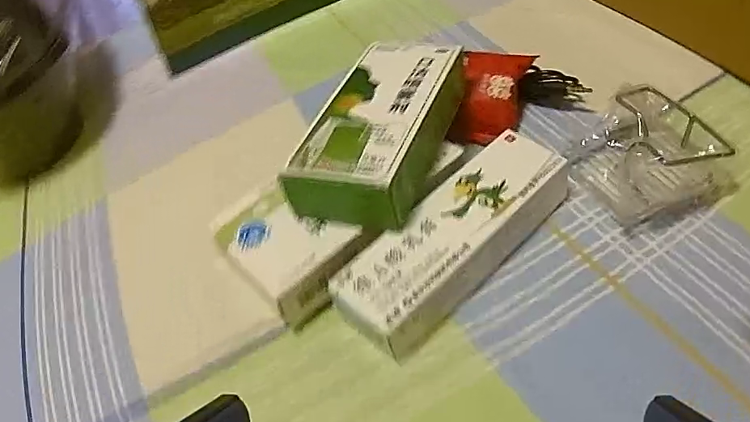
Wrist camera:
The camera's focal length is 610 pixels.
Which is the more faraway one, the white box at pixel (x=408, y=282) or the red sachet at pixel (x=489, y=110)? the red sachet
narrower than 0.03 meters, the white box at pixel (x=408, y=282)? no
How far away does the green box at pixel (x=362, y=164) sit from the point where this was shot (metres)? 0.260 meters
